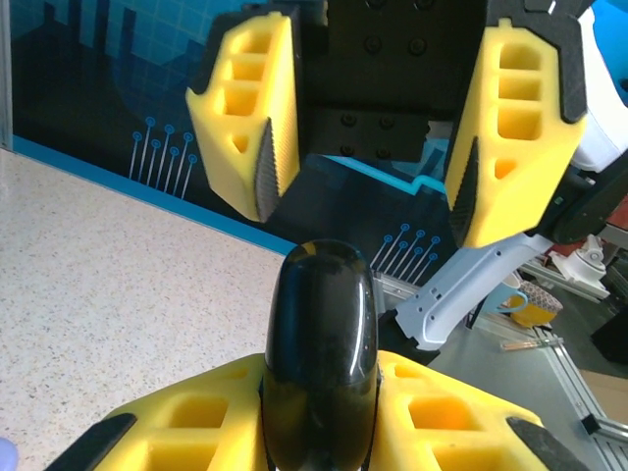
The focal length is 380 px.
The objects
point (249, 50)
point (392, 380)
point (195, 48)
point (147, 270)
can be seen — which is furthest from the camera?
point (195, 48)

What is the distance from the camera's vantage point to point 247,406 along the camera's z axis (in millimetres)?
65

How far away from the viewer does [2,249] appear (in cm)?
52.1

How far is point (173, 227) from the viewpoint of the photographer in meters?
0.699

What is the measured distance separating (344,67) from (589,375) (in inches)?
61.16

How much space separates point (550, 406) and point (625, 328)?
2.562 m

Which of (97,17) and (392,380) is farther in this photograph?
(97,17)

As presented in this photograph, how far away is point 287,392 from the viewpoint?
62 millimetres

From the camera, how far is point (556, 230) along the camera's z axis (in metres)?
0.379

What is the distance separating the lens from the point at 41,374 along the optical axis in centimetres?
41.9

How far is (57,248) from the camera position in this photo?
559 mm

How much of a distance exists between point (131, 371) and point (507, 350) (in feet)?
2.394

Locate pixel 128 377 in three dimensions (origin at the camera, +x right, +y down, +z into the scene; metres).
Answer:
(-0.223, 0.171, 0.455)

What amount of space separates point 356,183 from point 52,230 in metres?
0.520

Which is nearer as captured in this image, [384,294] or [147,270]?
[147,270]

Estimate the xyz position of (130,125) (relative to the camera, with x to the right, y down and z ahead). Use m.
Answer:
(-0.346, -0.208, 0.717)

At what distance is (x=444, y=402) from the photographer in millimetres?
67

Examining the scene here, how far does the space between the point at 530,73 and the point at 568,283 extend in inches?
53.30

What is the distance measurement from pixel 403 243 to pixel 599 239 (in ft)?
2.474

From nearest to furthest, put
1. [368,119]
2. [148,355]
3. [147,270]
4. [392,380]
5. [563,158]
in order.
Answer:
[392,380]
[563,158]
[368,119]
[148,355]
[147,270]

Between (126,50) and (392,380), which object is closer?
(392,380)

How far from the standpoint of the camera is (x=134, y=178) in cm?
77.5

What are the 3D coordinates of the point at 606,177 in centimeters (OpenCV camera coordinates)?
(27.2, -5.4, 35.1)
